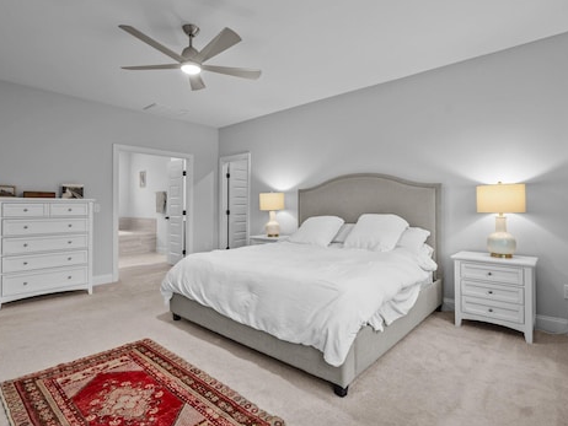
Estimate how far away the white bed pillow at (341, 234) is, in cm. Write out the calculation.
Edges: (350, 222), (336, 244)
Real size: about 31.3 cm
Size in the image = sqrt((350 - 336)^2 + (244 - 222)^2) = 26 px
Focal length: about 330 px
Depth = focal length * real size / size in the image = 330 * 31.3 / 26 = 397.3 cm
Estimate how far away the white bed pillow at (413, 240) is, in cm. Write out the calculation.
Edges: (396, 247), (430, 233)
Real size: about 39.9 cm
Size in the image = sqrt((430 - 396)^2 + (247 - 233)^2) = 37 px
Depth = focal length * real size / size in the image = 330 * 39.9 / 37 = 355.9 cm
